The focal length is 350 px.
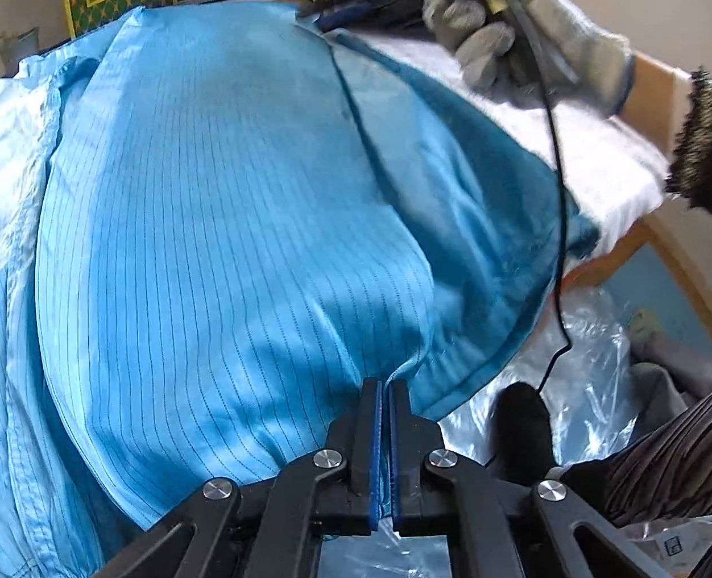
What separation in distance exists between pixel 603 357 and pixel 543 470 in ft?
0.785

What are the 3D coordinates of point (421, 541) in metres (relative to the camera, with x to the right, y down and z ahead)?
(0.073, 0.300, 0.332)

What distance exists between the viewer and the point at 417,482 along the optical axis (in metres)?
0.065

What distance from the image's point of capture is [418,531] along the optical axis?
58 mm

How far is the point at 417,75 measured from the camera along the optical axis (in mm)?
232

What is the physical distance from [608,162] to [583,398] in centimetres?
33.6

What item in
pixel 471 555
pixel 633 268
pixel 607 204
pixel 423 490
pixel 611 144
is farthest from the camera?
pixel 633 268

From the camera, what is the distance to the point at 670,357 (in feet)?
1.320

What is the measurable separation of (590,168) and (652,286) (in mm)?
646

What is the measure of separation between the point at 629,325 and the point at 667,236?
50.0cm

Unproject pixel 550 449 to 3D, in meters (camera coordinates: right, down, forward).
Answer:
(0.245, 0.203, 0.362)

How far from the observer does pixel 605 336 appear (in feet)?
1.597

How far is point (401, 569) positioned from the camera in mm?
313

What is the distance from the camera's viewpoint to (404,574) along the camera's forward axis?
30.9 centimetres

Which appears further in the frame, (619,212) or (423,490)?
(619,212)

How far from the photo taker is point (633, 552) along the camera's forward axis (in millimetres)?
33

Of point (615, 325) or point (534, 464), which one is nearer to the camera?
point (534, 464)

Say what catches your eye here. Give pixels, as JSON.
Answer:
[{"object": "large light-blue pinstriped garment", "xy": [197, 213]}]
